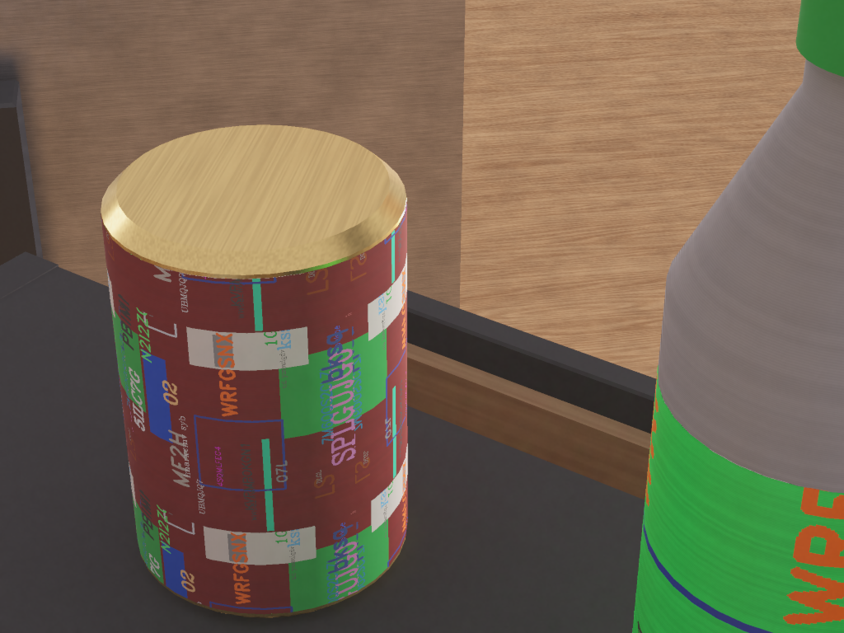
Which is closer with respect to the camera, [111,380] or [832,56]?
[832,56]

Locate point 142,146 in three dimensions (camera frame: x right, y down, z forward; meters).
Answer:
(-0.335, -0.204, 1.980)

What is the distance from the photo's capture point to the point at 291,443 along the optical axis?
39.7cm

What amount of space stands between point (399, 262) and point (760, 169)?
133 millimetres

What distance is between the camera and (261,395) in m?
0.39

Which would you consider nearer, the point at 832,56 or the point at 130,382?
the point at 832,56

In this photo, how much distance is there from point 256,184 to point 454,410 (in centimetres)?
21.1

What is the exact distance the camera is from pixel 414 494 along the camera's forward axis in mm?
475

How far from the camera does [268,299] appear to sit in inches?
14.76

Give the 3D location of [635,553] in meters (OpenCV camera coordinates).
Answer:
(0.059, 0.065, 0.453)

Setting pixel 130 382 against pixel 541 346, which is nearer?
pixel 130 382

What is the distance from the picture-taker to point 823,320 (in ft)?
0.89

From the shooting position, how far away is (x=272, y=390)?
0.39 metres

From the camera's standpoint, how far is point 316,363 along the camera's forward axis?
388mm

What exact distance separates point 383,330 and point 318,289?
28 millimetres

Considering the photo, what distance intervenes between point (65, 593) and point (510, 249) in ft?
8.81

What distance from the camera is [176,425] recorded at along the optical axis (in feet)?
1.31

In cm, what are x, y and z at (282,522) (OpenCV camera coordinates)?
(-3.5, 5.1, 40.9)

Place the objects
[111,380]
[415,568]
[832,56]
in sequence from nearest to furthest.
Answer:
[832,56] < [415,568] < [111,380]

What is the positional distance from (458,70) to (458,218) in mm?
204

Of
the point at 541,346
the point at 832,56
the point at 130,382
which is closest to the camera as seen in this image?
the point at 832,56

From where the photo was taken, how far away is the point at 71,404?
512mm

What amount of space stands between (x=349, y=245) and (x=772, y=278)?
0.13m
